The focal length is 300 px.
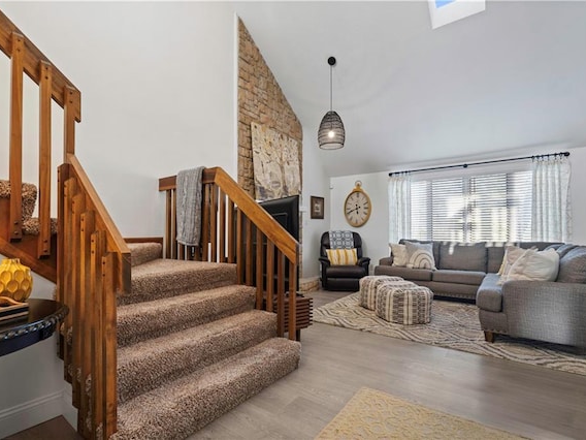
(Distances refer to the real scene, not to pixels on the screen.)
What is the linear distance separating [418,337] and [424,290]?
65 cm

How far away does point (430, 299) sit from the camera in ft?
11.7

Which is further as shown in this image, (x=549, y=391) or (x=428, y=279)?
(x=428, y=279)

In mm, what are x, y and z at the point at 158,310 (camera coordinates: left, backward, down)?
(824, -1845, 552)

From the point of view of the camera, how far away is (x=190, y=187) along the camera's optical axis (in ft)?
9.61

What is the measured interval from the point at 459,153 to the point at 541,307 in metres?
3.29

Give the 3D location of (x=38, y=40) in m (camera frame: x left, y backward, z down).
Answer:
(2.02, -2.37, -1.42)

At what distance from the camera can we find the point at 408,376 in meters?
2.24

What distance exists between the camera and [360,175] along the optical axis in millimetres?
6371

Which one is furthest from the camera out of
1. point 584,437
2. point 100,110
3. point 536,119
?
point 536,119

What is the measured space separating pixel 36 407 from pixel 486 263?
5.54 meters

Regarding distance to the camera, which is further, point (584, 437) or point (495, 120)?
point (495, 120)

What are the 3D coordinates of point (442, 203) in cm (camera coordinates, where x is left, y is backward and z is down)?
(-271, -561, -29)

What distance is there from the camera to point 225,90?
410 centimetres

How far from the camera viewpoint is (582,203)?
4.46 metres

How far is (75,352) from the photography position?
156 cm

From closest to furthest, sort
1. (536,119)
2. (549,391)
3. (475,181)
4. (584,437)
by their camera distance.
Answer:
(584,437) → (549,391) → (536,119) → (475,181)

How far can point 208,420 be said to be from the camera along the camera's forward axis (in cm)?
164

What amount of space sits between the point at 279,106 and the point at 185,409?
4.70m

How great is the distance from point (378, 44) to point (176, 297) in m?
4.11

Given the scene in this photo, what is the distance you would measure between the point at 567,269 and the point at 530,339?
0.70m

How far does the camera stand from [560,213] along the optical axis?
4549 mm

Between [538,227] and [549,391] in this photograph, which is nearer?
[549,391]
